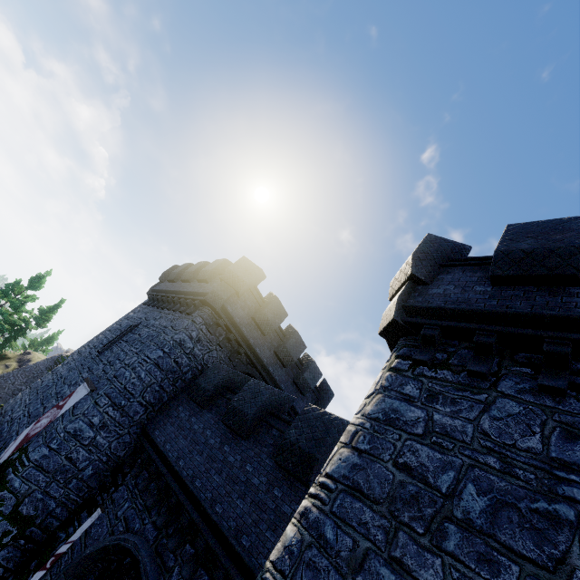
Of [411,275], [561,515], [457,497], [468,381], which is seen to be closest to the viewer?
[561,515]

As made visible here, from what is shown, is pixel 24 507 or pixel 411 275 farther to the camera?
pixel 24 507

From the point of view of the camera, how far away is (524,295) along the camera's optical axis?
5.62 m

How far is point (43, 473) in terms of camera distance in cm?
1041

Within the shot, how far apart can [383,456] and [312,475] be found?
3.03 metres

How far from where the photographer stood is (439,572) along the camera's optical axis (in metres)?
3.44

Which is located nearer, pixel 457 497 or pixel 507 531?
pixel 507 531

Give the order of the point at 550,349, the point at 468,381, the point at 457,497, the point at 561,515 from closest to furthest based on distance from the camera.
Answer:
the point at 561,515, the point at 457,497, the point at 550,349, the point at 468,381

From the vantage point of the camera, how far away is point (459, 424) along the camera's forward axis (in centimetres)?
468

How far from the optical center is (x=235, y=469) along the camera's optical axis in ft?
28.2

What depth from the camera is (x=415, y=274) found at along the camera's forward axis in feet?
24.0

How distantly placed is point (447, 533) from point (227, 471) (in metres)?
6.72

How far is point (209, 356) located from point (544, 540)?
43.4 feet

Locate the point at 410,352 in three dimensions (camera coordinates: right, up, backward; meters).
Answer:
(2.65, -1.36, -6.36)

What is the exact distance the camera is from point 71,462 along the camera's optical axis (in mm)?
10922

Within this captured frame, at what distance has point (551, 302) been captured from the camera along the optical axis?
5227 millimetres

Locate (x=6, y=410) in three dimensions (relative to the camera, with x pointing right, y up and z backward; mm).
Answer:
(-15083, -6444, -15445)

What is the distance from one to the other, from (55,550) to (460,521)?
519 inches

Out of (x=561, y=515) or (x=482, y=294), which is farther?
(x=482, y=294)

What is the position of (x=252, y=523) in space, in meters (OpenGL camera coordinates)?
(-0.92, -5.72, -7.11)

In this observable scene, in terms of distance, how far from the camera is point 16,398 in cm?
1647

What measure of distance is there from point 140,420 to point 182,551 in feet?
19.7

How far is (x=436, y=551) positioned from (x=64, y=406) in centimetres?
1434
